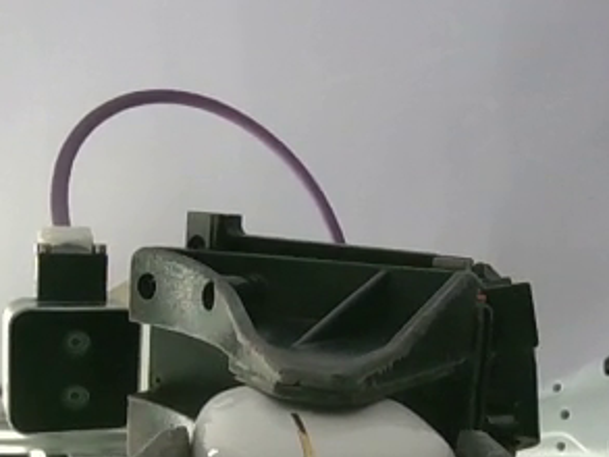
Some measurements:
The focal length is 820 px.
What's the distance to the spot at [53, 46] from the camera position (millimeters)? 686 mm
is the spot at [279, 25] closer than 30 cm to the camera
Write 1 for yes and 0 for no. 0
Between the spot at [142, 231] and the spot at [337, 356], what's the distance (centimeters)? 61.0 cm
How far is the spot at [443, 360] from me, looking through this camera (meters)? 0.174 m
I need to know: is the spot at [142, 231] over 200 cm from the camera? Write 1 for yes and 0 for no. 0
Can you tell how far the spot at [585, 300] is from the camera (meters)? 0.752 m
